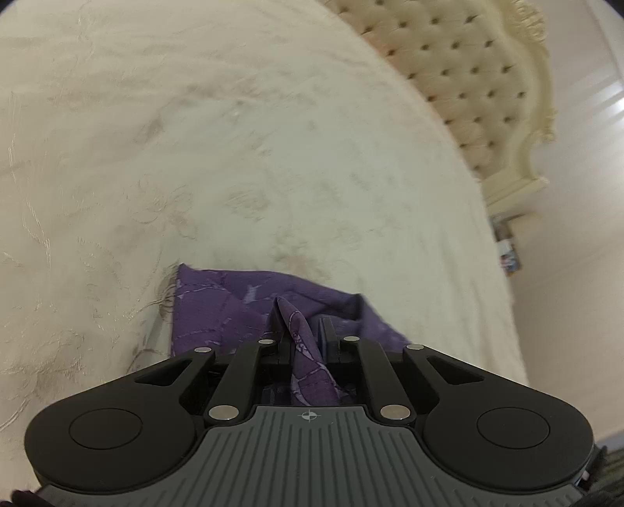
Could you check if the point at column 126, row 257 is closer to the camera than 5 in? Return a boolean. False
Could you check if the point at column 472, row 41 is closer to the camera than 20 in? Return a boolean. False
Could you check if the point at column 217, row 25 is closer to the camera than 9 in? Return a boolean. False
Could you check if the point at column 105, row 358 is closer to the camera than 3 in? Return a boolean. False
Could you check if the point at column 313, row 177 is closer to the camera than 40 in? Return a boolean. True
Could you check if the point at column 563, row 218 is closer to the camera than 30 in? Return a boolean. False
